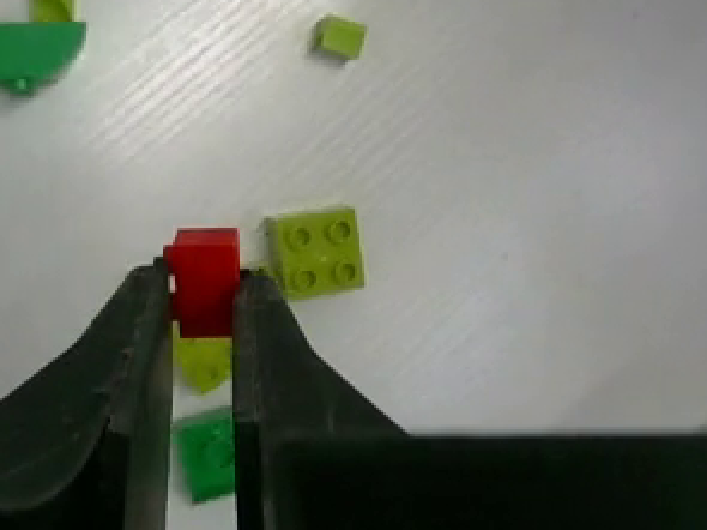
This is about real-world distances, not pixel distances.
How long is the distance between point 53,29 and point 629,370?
0.920 feet

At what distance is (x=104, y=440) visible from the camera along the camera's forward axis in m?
0.08

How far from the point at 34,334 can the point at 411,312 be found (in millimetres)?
151

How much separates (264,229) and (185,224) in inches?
1.25

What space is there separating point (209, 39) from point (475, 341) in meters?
0.17

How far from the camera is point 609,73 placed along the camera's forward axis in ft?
1.35

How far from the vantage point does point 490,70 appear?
1.296 feet

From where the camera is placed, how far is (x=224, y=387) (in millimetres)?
373

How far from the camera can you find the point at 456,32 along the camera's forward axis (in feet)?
1.28

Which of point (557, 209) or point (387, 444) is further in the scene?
point (557, 209)

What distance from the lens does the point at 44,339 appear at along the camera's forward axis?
1.153 ft

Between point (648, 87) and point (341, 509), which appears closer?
point (341, 509)

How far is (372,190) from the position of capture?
1.263ft

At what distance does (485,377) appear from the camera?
1.338 feet

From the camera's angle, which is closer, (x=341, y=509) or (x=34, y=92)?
(x=341, y=509)

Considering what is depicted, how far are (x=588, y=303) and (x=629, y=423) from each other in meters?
0.06

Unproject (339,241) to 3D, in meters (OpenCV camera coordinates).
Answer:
(-0.006, -0.010, 0.361)

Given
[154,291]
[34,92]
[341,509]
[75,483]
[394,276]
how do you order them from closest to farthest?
[341,509]
[75,483]
[154,291]
[34,92]
[394,276]

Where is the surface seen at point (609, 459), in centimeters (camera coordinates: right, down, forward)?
(0.9, 0.7, 3.6)

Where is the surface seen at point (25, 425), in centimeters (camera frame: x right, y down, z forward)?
(-3.0, 1.5, 8.4)

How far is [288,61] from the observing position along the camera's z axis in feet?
1.21

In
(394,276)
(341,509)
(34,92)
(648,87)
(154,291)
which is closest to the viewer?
(341,509)

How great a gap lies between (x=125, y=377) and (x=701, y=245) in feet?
1.24
